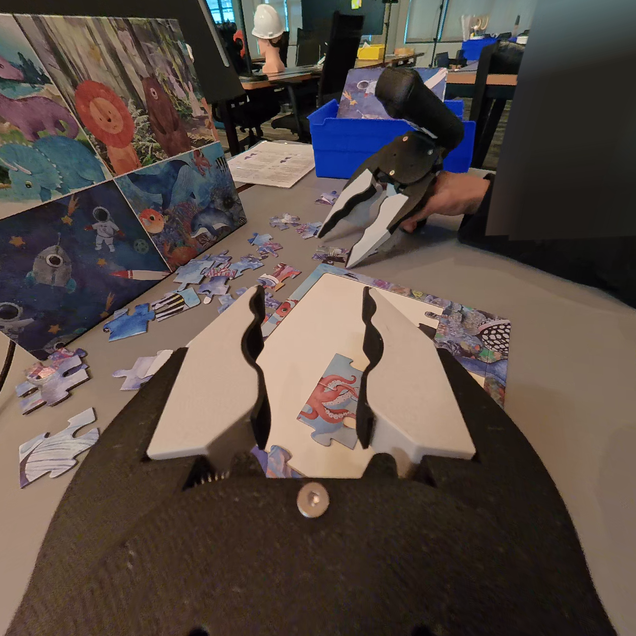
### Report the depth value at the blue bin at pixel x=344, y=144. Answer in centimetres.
Approximately 49.6 centimetres.

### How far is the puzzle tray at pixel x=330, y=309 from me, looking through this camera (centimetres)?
Approximately 28.5 centimetres.

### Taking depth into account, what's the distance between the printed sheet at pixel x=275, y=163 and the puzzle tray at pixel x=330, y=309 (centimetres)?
Approximately 49.4 centimetres.

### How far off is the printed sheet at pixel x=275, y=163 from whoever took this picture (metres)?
Approximately 0.617 metres.

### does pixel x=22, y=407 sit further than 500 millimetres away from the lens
No.

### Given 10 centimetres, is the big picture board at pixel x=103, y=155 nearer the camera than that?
No.

